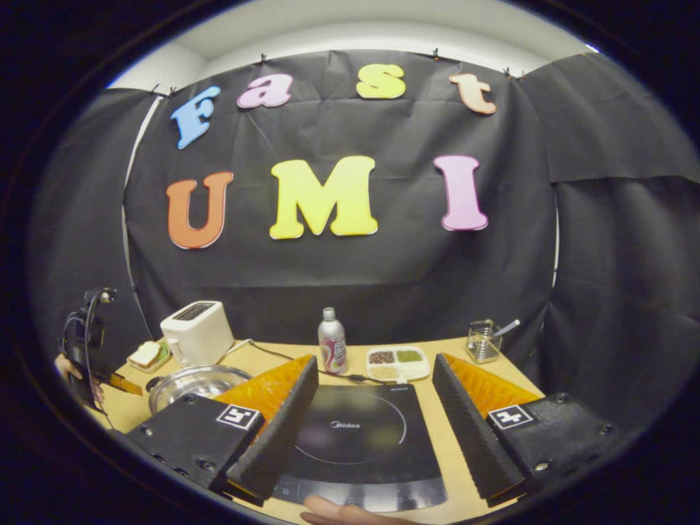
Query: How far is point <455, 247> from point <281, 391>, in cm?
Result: Roughly 76.4 cm.
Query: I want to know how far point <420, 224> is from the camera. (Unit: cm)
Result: Close to 74.4 cm.
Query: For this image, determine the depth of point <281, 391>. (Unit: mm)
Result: Estimated at 98 mm.
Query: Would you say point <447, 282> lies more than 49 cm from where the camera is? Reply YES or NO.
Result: YES
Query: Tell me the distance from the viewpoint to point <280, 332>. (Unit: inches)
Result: Estimated at 32.2 in.
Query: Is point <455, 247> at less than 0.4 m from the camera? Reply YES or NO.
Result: NO
